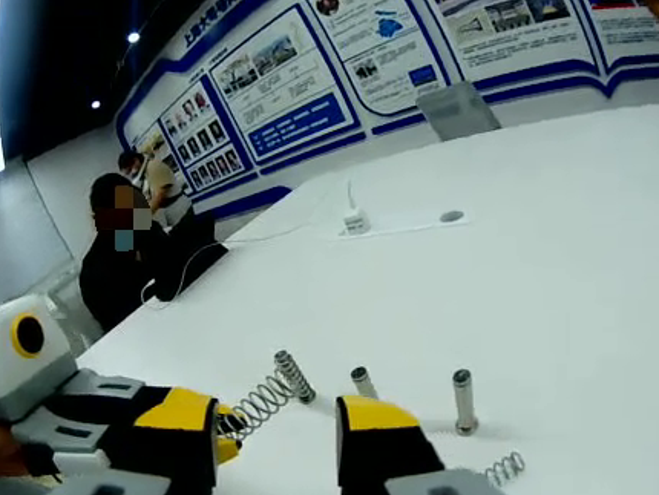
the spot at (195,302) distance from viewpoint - 0.6m.
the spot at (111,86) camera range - 3.3m.
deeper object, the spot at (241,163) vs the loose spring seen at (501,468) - The spot at (241,163).
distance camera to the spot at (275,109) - 2.6m.
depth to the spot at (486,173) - 0.6m.
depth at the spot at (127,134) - 3.8m.
